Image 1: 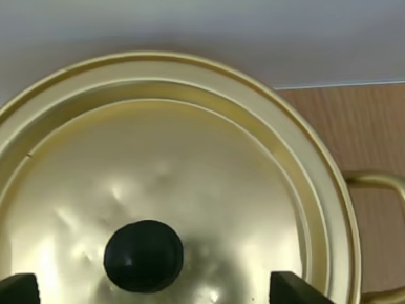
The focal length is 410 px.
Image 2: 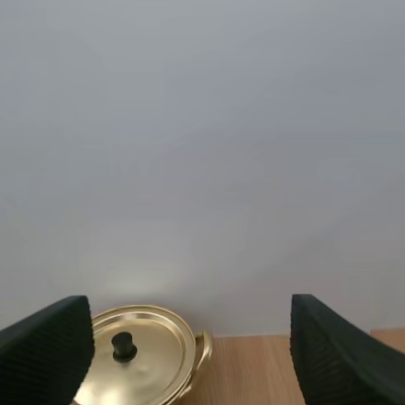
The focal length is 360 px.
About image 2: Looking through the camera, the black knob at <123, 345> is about 401 mm away.
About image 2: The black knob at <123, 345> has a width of 25 mm.
